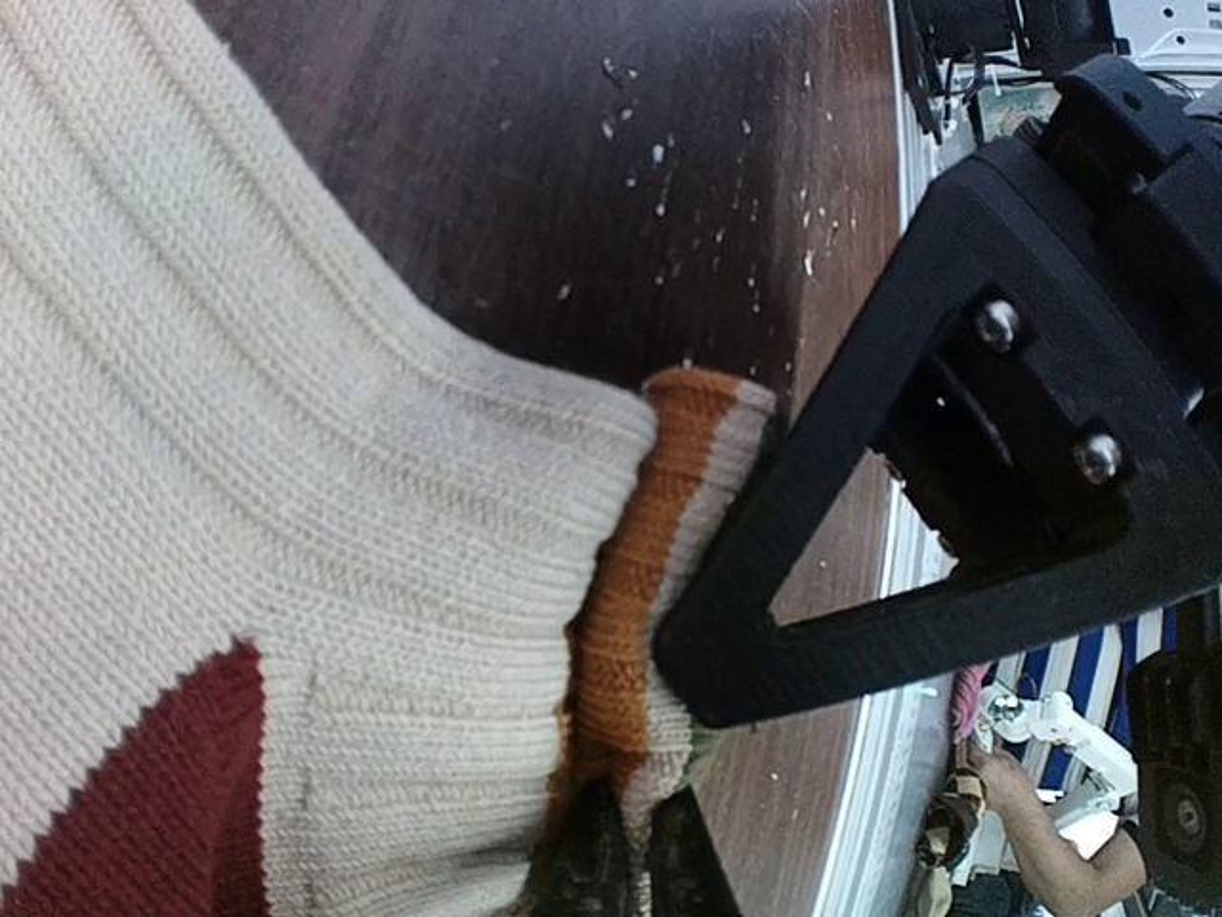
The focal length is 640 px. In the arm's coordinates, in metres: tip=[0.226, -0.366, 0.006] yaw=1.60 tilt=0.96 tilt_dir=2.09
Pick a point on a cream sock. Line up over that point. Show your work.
Cream sock: pixel (256, 449)
Going straight down, the gripper lands at: (618, 804)
Error right in the image ≈ -0.053 m
Error up in the image ≈ 0.056 m
Image right, in the arm's axes = (cos(yaw), sin(yaw)) = (cos(1.60), sin(1.60)) = (-0.029, 1.000)
Image up, in the arm's axes = (-sin(yaw), cos(yaw)) = (-1.000, -0.029)
Move = error right * image right + error up * image up = -0.053 * (-0.029, 1.000) + 0.056 * (-1.000, -0.029) = (-0.054, -0.055) m
Goal = tip + move = (0.226, -0.366) + (-0.054, -0.055) = (0.172, -0.421) m
Length of the move = sqrt((-0.054)^2 + (-0.055)^2) = 0.077 m
Lined up before moving (within 0.02 m)? 0.077 >= 0.02, so no
